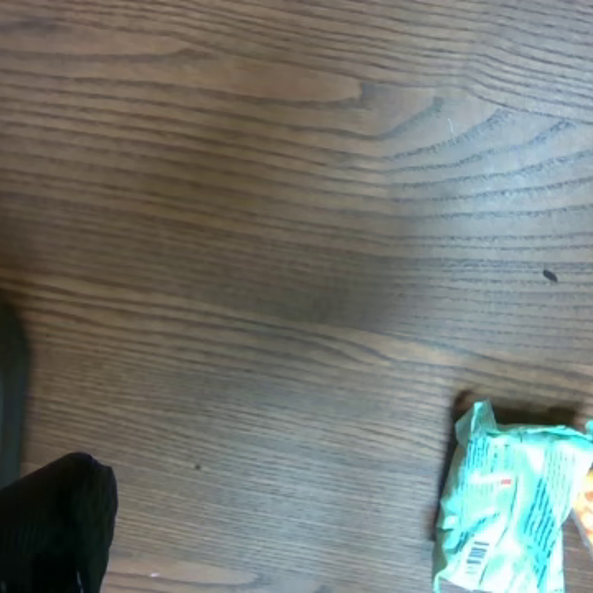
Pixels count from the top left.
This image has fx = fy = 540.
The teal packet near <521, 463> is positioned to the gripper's right.
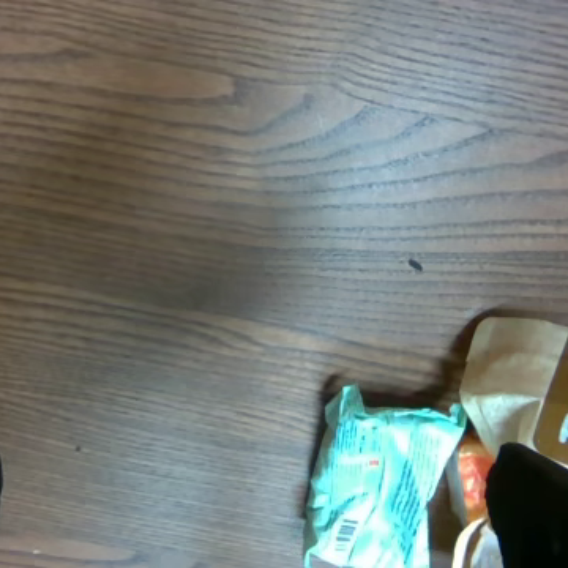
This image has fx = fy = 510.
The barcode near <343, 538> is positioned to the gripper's right.
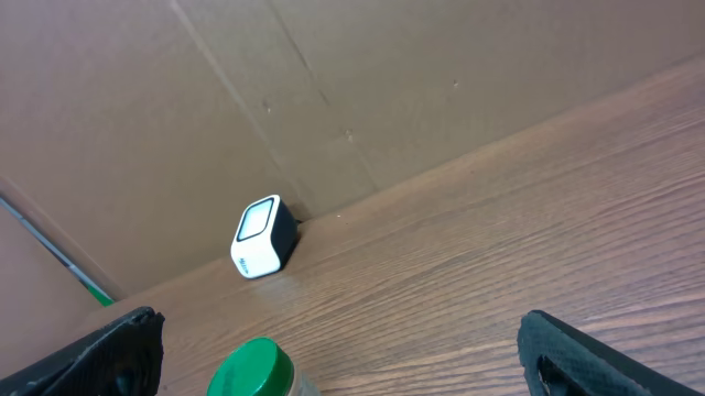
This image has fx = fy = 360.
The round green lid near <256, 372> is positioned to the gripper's left.
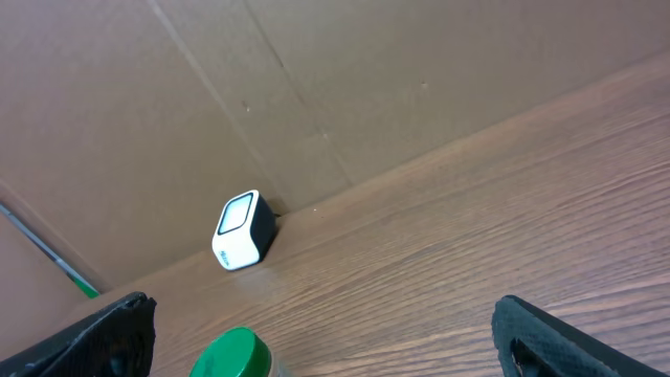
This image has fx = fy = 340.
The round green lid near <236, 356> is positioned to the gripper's left.
